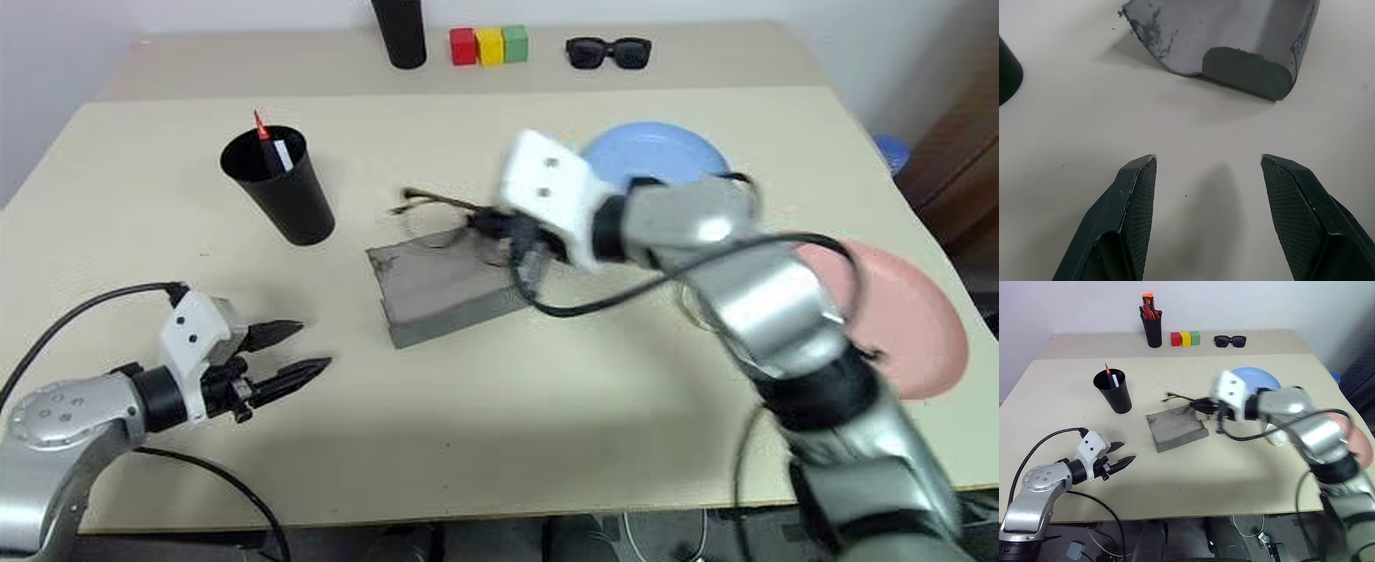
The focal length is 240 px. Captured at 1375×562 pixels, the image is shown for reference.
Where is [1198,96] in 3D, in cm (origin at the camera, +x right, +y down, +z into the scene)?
(0.8, -3.0, 15.8)

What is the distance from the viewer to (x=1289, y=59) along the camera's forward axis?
13.9 cm

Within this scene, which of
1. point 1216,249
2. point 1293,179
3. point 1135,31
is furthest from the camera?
point 1135,31

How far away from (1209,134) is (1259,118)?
0.033m

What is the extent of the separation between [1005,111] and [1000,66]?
31mm

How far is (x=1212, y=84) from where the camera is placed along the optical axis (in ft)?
0.537

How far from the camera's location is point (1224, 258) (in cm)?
10.2

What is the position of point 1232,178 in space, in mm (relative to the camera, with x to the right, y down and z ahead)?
(24, 20, 123)

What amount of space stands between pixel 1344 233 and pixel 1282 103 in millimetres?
109

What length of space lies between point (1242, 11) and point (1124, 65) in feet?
0.356

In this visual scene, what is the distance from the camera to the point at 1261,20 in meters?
0.184

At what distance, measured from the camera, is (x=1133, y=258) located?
65mm

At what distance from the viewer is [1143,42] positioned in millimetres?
155

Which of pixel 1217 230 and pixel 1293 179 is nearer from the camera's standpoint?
pixel 1293 179

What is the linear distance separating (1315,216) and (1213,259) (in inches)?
2.24

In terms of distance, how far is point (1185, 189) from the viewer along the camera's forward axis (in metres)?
0.121

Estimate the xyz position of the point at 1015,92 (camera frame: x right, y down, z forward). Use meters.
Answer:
(-0.127, -0.036, 0.172)

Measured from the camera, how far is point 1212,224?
11.1cm

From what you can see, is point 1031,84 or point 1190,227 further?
point 1031,84

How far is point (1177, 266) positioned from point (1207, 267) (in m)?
0.013

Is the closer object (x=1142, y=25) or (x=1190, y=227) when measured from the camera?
(x=1190, y=227)

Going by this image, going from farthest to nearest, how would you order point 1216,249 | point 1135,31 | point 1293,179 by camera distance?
1. point 1135,31
2. point 1216,249
3. point 1293,179

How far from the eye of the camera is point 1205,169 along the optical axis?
0.416 ft
